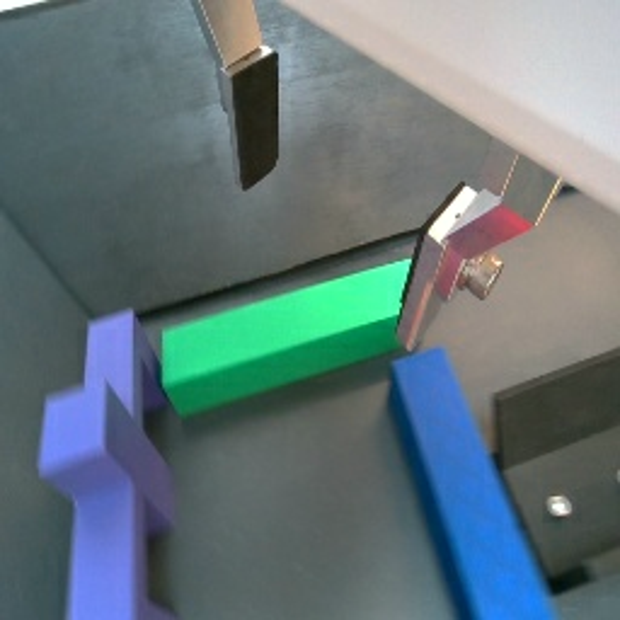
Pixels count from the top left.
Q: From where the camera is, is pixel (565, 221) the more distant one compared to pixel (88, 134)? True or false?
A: True.
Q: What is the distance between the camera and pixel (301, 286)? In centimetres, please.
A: 34.6
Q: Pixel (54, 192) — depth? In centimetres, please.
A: 31.5
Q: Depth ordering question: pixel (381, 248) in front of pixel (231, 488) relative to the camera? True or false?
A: False.
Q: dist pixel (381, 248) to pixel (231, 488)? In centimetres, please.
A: 20.9
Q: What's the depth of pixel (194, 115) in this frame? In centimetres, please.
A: 32.3
